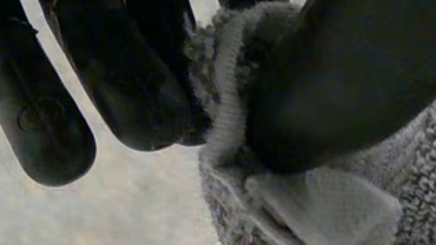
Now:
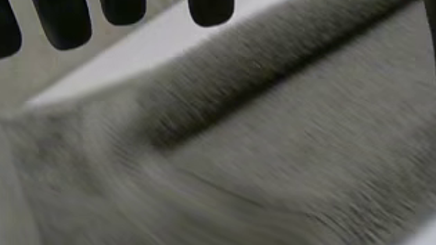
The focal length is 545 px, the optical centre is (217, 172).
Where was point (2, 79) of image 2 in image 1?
[156, 241]
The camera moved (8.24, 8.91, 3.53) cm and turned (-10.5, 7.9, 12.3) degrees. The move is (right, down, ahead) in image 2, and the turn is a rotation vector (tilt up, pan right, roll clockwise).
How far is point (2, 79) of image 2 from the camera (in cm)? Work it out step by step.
In image 1: (156, 241)
Lens distortion: small
With the camera's turn undone = (156, 241) rotated by (10.5, -7.9, -12.3) degrees = (85, 162)
Disparity in x = 85 - 2 = 83 px
Pixels from centre = 85 - 217 = -132 px
Depth = (focal length * move right - pixels from centre * move ahead) / disparity = (545 * 8.24 - (-132) * 3.53) / 83 = (4490.8 - (-465.96)) / 83 = 4956.76 / 83 = 59.7 cm
